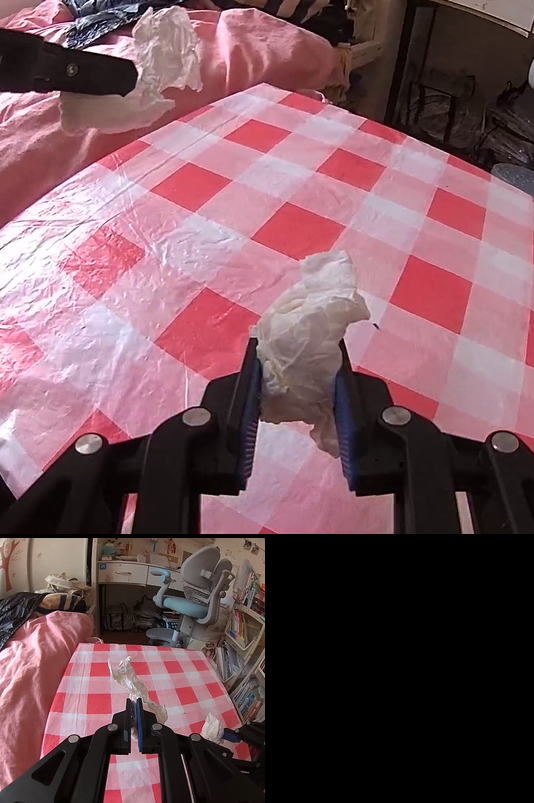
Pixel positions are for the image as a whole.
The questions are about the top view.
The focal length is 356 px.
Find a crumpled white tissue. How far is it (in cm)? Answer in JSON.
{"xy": [311, 332], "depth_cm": 9.8}
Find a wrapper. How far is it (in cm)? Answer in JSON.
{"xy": [164, 50], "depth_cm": 13.8}
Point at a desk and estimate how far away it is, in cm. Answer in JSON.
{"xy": [440, 292], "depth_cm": 24.1}
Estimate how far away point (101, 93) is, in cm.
11.2
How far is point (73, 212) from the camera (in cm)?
26.5
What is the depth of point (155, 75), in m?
0.131
